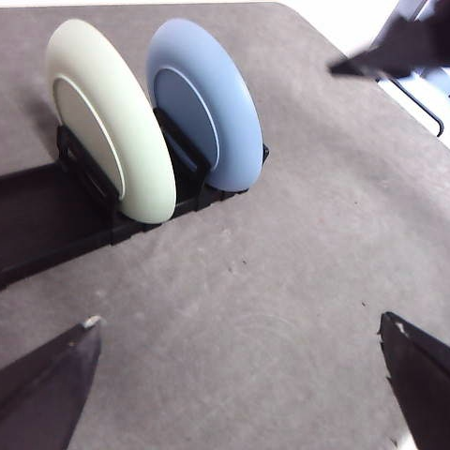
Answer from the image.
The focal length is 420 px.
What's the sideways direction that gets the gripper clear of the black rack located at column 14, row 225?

right

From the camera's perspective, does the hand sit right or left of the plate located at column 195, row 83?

right

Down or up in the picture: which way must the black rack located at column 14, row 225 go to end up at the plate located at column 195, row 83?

up

